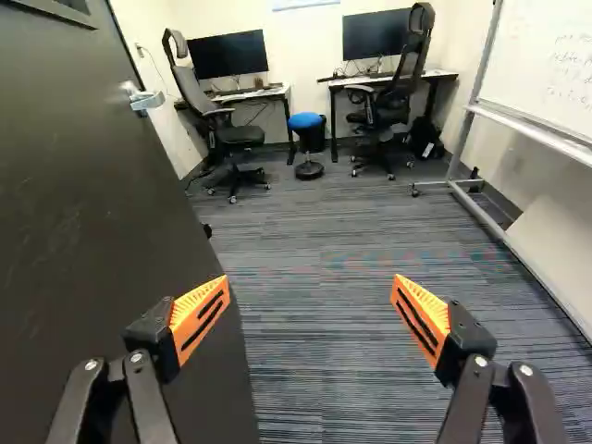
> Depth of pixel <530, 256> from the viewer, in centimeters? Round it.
115 cm
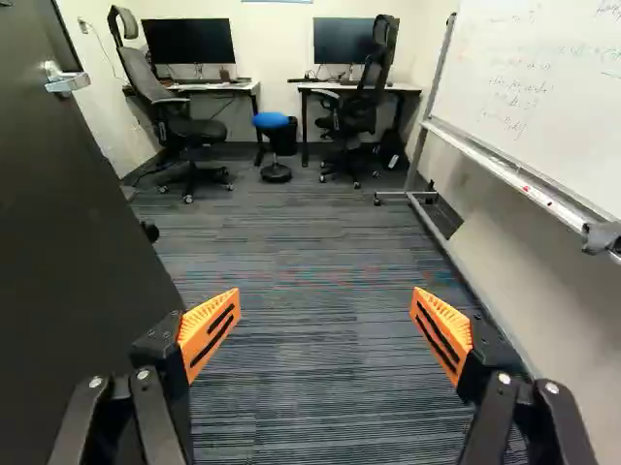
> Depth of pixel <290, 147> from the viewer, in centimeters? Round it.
286 cm
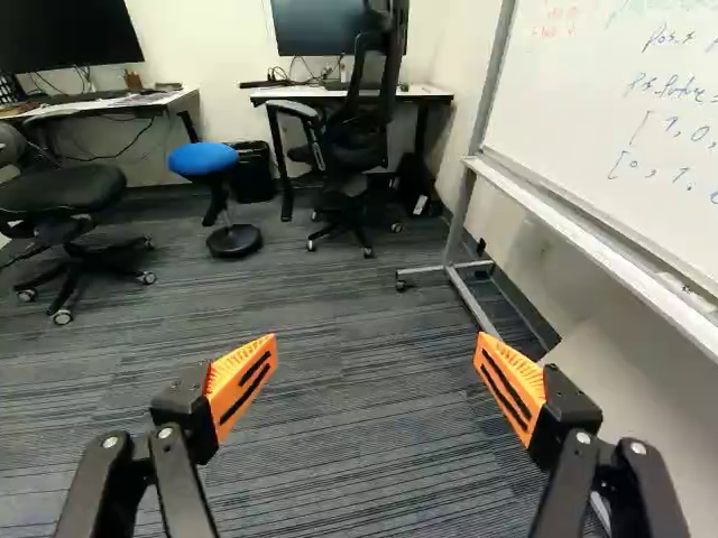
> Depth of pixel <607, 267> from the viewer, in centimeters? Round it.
53 cm
